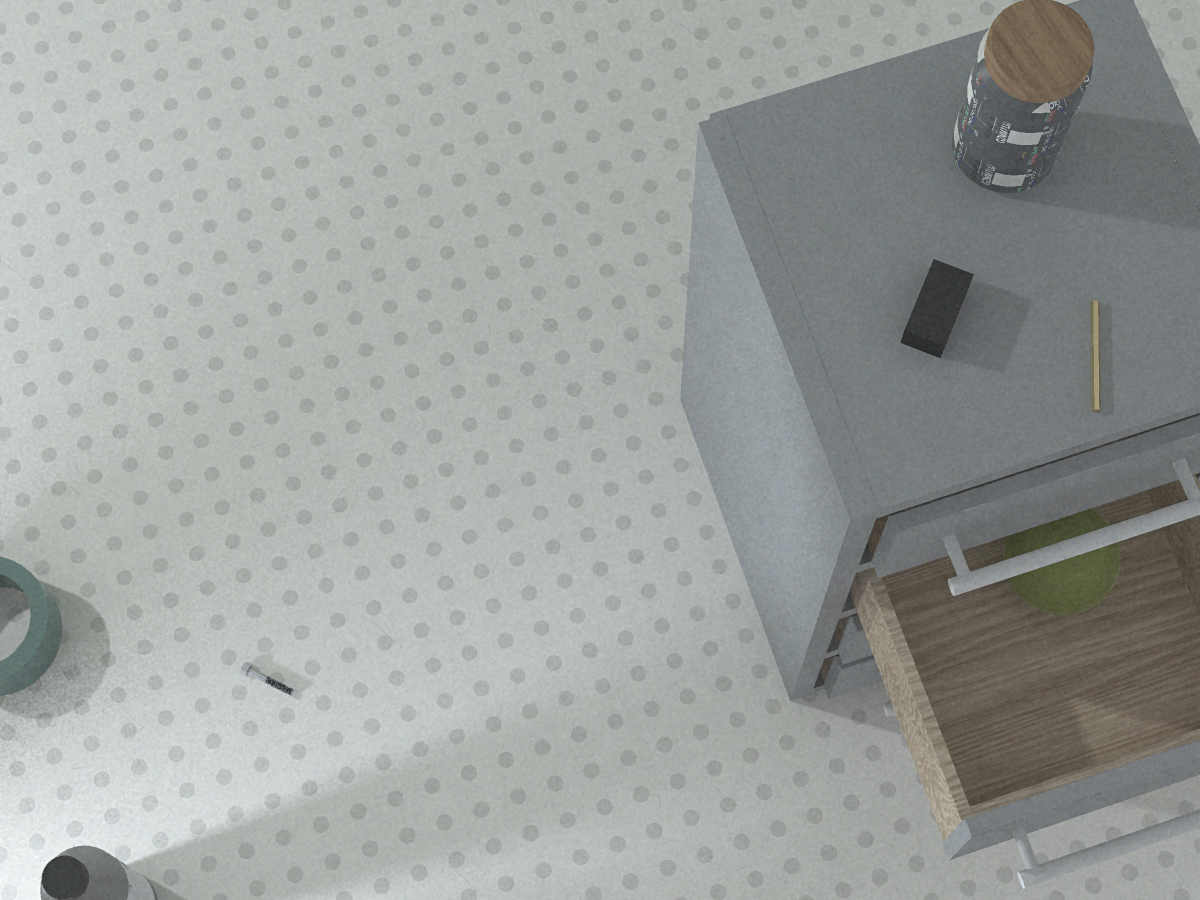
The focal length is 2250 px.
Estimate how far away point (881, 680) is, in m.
1.750
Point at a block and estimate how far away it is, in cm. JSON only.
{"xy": [936, 308], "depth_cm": 130.7}
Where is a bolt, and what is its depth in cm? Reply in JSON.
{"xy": [265, 678], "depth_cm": 177.3}
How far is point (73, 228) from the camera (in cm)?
190.4
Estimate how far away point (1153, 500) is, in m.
1.536
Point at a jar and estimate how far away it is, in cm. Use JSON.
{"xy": [1023, 95], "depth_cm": 123.4}
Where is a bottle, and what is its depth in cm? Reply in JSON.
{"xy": [92, 877], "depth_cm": 157.7}
